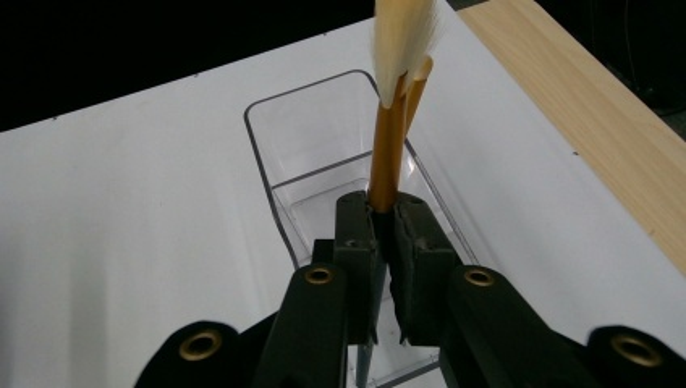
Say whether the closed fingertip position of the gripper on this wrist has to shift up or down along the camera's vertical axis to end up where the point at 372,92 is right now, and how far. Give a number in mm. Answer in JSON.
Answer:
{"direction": "up", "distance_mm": 58}

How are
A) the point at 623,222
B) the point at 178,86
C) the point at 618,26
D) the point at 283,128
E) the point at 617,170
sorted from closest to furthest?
1. the point at 283,128
2. the point at 623,222
3. the point at 617,170
4. the point at 178,86
5. the point at 618,26

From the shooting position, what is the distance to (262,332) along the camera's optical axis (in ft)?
0.218

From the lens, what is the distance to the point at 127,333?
0.216 meters

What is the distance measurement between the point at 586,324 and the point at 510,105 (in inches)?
6.53

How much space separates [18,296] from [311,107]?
236 mm

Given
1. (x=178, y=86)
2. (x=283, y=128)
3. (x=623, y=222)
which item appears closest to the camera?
(x=283, y=128)

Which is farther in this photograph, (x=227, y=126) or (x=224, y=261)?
(x=227, y=126)

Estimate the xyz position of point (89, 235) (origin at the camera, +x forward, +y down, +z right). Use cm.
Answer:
(24.8, 2.8, -18.0)

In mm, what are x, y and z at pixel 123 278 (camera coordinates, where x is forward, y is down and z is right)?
(232, 56, -145)

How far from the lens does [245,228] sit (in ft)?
0.799

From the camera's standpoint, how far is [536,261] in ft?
0.726

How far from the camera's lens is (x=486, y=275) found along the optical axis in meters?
0.072

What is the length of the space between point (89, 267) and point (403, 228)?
243 mm

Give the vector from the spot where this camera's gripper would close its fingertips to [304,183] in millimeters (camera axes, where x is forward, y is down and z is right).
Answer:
(36, -13, -24)

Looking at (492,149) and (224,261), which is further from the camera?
(492,149)

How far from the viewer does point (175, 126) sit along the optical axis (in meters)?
0.289

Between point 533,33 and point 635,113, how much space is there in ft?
0.397

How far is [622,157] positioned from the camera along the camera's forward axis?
0.281 meters

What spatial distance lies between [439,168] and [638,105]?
20.1cm

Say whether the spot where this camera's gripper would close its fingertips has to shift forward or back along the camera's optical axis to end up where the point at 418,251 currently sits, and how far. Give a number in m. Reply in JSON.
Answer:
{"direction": "back", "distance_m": 0.036}

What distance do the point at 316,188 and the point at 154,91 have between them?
0.773 ft

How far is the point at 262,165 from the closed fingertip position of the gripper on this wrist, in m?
0.058

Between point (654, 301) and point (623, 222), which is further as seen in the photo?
point (623, 222)

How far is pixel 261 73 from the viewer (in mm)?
312

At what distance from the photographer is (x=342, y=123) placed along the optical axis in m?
0.181

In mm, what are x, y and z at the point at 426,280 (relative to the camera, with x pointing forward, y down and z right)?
(77, 19, 19)
